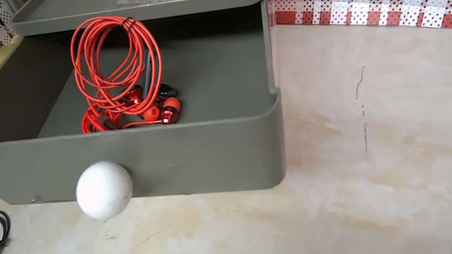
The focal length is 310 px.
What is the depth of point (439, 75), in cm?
41.2
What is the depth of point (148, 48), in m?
0.217
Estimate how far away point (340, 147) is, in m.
0.370
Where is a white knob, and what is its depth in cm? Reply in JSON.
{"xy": [104, 191], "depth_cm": 16.0}
